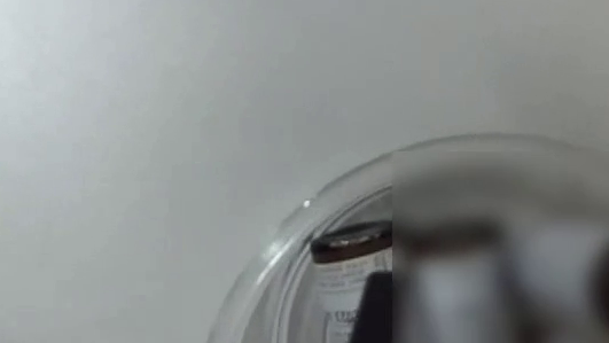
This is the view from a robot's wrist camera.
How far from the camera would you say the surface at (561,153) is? roughly 24.0 cm
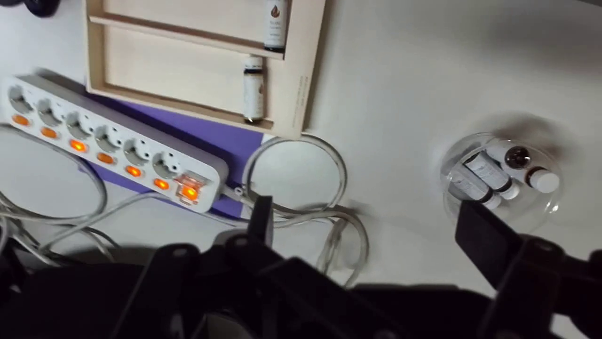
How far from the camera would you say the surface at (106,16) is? roughly 43.9 cm
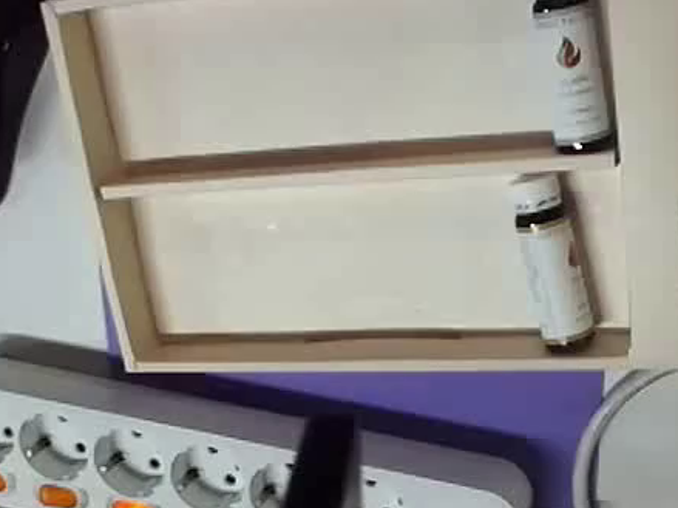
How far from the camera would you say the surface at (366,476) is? roughly 54.6 cm
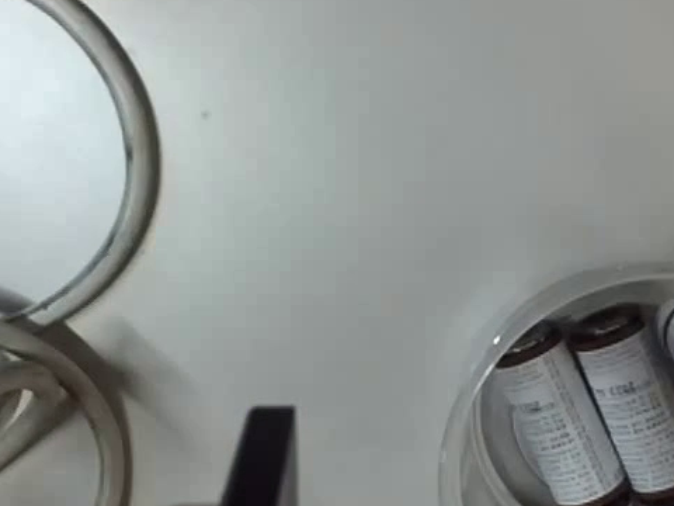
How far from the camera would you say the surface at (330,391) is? roughly 35.1 cm
